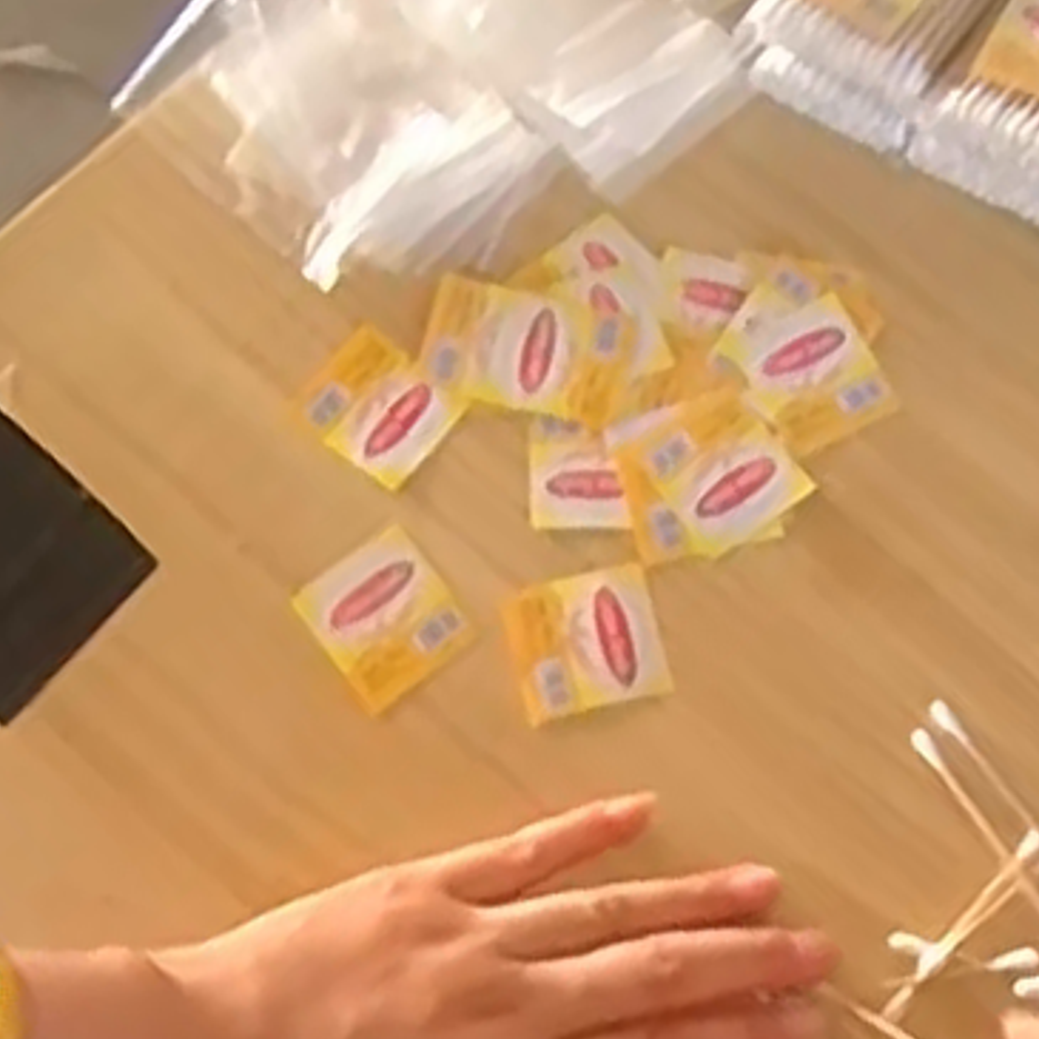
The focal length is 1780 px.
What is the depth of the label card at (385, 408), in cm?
54.9
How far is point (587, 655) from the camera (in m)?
0.511
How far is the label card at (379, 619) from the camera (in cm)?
52.0
